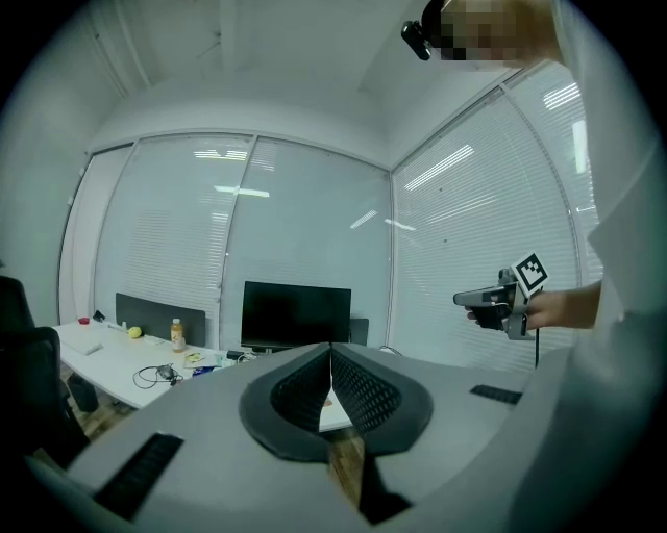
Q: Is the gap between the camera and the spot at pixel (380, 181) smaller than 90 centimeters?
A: no
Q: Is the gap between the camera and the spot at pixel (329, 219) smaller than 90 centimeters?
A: no
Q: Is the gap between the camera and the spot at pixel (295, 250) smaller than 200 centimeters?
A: yes
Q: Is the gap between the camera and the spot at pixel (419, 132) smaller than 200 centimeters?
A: yes
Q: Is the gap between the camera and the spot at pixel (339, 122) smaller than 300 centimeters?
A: yes
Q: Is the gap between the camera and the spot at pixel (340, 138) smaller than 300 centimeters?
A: yes
